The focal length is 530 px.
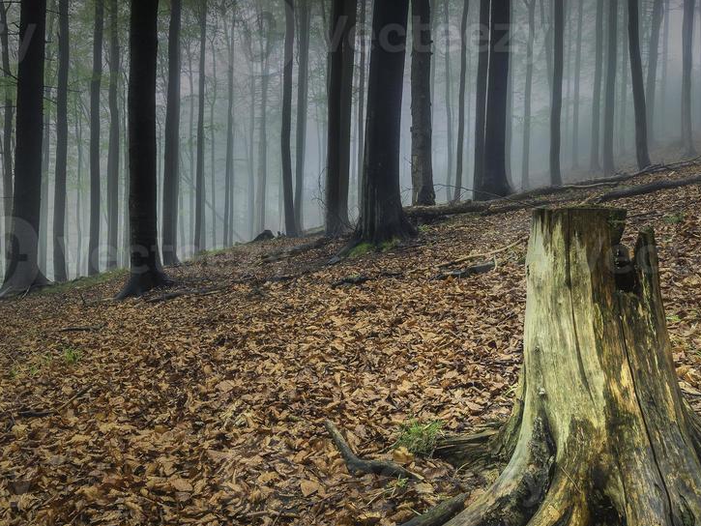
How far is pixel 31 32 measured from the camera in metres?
11.6

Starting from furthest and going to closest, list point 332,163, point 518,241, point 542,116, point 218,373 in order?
point 542,116, point 332,163, point 518,241, point 218,373

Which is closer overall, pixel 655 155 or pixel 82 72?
pixel 82 72

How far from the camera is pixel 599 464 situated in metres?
2.47

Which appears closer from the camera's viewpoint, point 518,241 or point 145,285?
point 518,241

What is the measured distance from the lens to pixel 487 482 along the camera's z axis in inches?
116

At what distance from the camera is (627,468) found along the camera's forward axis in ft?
7.91

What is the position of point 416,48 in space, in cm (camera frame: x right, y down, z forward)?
(167, -559, 1440)

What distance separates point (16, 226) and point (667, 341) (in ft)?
42.6

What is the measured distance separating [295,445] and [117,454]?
1.33m

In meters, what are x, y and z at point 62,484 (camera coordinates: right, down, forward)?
(-1.94, 1.49, 3.39)

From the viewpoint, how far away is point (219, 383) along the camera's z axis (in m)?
4.87

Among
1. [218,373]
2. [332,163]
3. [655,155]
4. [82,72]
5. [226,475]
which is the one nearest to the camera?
[226,475]

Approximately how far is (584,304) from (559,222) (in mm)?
423

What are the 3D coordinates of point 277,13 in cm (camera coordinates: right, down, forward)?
(-337, -1119, 2438)

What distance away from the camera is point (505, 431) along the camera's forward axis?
3.11 m

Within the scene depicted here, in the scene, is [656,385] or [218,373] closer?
[656,385]

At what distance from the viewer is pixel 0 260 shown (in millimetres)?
41480

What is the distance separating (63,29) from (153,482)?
15654mm

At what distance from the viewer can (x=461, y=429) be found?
3.55 meters

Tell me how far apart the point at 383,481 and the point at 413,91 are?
12.9 m

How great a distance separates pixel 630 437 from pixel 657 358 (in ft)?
1.42

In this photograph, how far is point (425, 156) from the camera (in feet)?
43.7
